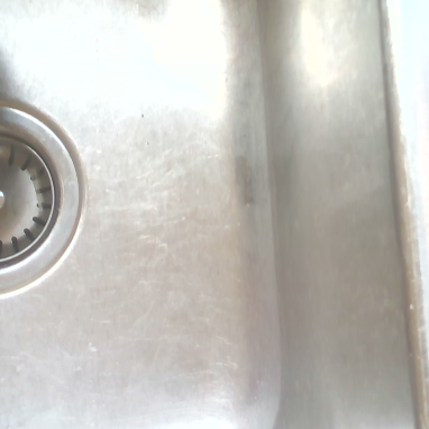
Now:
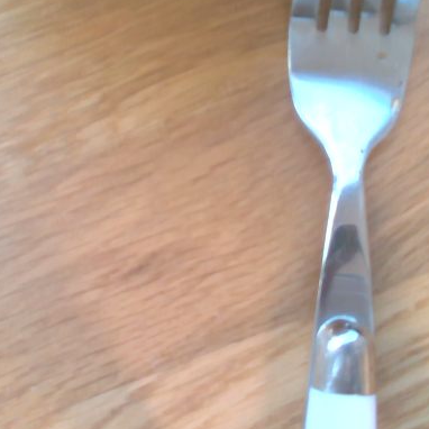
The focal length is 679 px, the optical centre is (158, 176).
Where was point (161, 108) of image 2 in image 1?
out of view
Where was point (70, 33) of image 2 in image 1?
out of view
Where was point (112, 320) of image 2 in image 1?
out of view
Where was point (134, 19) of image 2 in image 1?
out of view
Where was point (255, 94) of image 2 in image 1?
out of view
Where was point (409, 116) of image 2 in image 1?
out of view
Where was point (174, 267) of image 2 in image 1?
out of view
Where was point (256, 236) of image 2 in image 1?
out of view
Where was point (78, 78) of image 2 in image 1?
out of view
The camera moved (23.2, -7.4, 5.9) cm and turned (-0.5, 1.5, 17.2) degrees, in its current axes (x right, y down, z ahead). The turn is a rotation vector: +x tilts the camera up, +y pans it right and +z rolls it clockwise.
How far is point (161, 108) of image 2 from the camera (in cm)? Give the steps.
Match in image 1: out of view, so can't triangulate
Estimated depth ≈ 16.7 cm
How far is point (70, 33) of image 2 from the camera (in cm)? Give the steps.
Match in image 1: out of view, so can't triangulate
Estimated depth ≈ 16.7 cm
